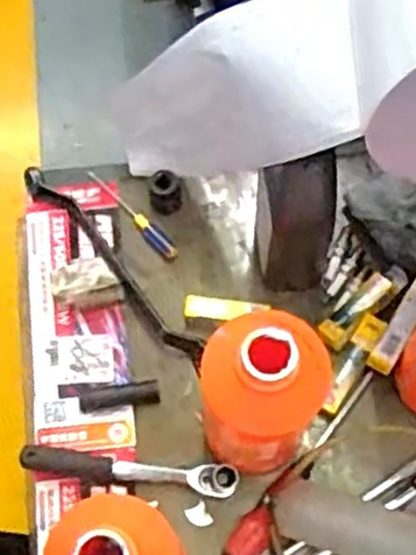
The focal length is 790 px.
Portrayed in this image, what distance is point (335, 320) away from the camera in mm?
797

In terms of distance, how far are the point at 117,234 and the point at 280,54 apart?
0.972 feet

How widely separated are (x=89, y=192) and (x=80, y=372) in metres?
0.196

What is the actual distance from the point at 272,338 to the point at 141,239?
0.336m

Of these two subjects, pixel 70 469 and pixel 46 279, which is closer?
pixel 70 469

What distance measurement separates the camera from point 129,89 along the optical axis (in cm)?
79.6

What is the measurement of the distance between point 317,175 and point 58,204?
30.9cm

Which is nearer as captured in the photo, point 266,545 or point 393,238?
point 266,545

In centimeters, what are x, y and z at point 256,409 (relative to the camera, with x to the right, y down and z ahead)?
(3.5, 9.4, 55.5)

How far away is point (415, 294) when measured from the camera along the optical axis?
783 millimetres

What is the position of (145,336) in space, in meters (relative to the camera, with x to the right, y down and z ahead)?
(-0.064, 0.060, 0.798)

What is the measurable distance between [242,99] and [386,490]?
37.9 centimetres

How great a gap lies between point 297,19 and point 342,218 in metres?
0.301

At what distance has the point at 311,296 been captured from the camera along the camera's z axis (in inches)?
32.06

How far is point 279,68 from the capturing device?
62.0 cm

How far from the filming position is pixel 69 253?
2.730ft

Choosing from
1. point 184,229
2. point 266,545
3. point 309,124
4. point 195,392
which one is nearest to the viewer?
point 309,124

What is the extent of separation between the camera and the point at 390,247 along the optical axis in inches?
31.93

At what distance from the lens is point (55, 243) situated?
84.0 centimetres

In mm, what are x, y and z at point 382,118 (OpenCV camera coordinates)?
(120, -107, 561)

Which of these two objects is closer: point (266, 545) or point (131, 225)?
point (266, 545)

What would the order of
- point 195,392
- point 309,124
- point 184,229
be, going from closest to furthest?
1. point 309,124
2. point 195,392
3. point 184,229

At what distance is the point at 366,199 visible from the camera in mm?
834
